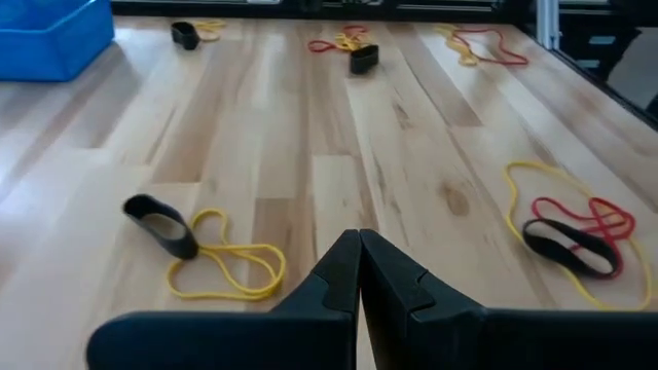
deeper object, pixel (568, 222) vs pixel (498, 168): Pixel (498, 168).
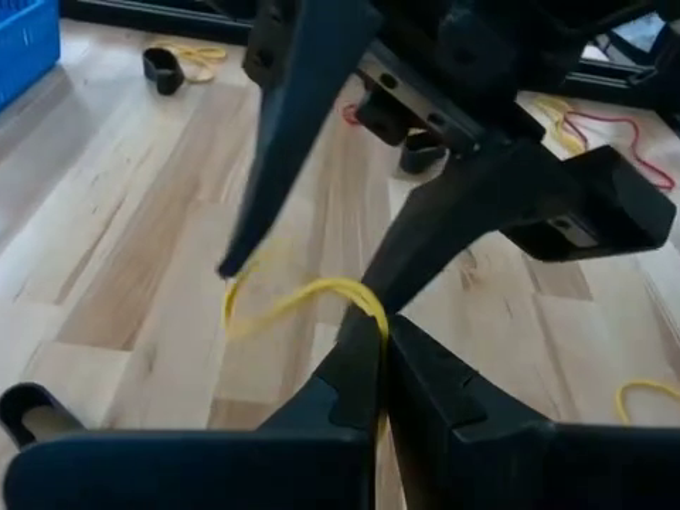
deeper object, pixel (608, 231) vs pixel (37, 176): Pixel (37, 176).
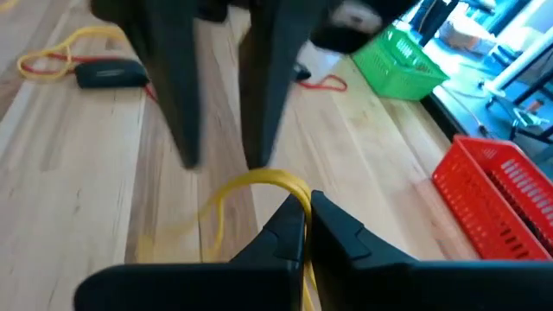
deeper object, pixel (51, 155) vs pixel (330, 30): Pixel (51, 155).
